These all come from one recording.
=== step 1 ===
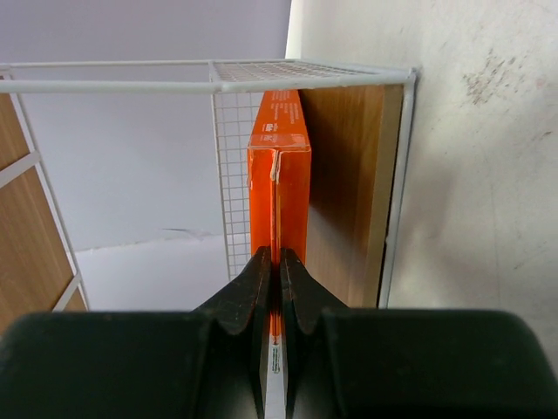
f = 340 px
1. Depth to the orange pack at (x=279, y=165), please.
12.2 centimetres
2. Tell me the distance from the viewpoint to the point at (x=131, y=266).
60.8 centimetres
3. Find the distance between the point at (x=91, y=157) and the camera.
47.2 centimetres
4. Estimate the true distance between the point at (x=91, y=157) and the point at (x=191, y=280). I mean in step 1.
25.9 centimetres
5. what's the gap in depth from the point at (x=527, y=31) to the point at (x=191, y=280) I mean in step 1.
51.5 centimetres
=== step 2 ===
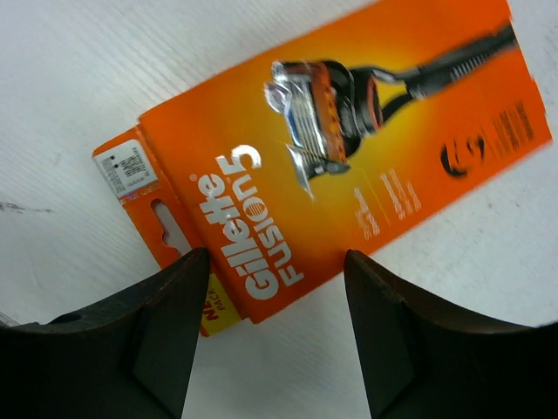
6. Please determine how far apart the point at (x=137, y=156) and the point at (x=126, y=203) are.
2.1 centimetres
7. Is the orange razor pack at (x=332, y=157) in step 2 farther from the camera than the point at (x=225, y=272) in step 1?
no
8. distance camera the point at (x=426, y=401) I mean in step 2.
6.9 centimetres
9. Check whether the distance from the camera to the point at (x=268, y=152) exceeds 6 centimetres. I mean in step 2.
yes
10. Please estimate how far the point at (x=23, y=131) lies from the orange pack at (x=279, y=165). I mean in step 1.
26.7 centimetres
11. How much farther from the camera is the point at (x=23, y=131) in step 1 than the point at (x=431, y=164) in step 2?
12.6 centimetres
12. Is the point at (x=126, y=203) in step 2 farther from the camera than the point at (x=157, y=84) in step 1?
yes
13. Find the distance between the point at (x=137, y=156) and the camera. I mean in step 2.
14.5 centimetres
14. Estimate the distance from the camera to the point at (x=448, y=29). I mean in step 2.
15.0 centimetres
